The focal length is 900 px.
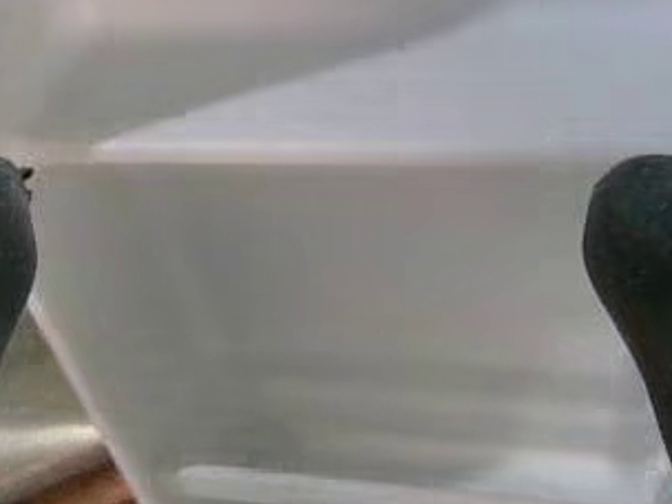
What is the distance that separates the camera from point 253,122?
304 millimetres

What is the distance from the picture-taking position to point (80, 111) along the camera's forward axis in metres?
0.316

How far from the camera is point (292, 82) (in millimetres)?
311

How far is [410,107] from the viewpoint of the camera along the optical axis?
11.72 inches

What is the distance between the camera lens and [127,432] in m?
0.452

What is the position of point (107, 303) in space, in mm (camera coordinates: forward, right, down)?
(388, -99, 23)

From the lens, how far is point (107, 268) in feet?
1.217

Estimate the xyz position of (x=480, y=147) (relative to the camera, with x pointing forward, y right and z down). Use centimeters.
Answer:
(28.6, 4.5, -3.3)

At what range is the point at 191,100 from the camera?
1.029 ft

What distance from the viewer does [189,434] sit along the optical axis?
1.539 ft

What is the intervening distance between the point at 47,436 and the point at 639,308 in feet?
2.132

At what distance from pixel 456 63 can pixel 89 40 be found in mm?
136

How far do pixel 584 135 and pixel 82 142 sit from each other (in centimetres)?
16.9

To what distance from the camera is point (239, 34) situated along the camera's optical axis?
0.327m

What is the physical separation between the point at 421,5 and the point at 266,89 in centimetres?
6.2

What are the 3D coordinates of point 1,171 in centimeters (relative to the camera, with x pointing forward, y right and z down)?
(9.0, -3.5, -0.8)
